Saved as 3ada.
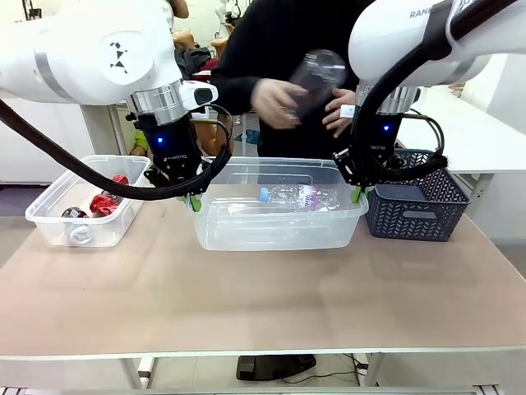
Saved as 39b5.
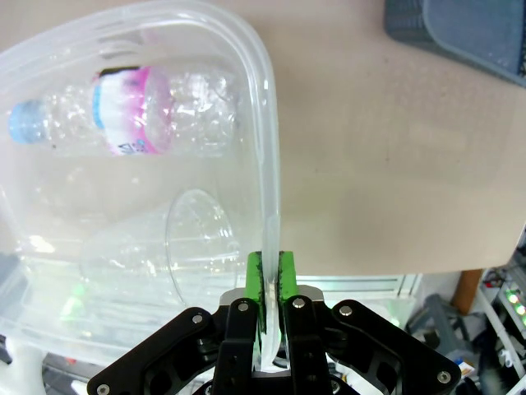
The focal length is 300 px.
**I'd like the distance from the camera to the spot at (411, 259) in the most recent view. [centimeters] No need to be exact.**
around 39 centimeters

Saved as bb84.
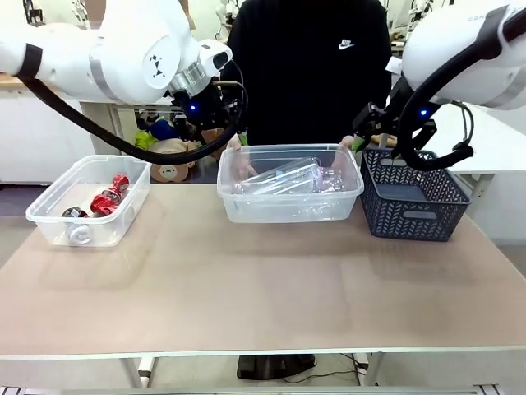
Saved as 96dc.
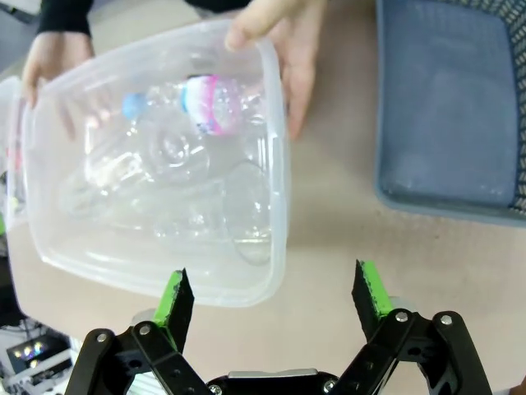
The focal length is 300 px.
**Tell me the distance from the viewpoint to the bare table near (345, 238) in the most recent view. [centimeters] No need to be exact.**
around 36 centimeters

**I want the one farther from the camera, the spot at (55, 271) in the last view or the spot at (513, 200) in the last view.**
the spot at (55, 271) in the last view

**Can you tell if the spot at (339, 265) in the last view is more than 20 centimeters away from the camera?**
yes

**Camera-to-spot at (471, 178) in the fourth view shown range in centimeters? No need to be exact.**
around 31 centimeters

